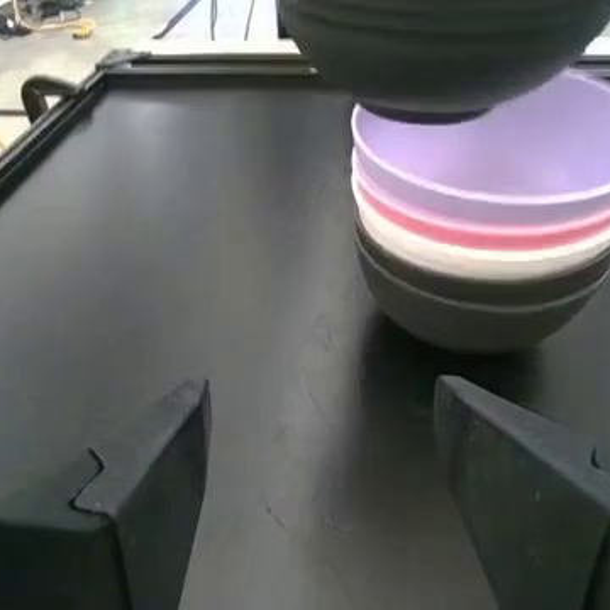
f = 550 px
Since the black bowl @ (419, 56) won't move, the lavender bowl @ (539, 163) must go to the left in the image to meet it.
the depth move for the lavender bowl @ (539, 163) to reach the black bowl @ (419, 56), relative to the camera, is closer
to get centred horizontally in the frame, the white bowl @ (502, 265) needs to go left.
Side of the gripper the pink bowl @ (461, 234) is on (as seen in the image): right
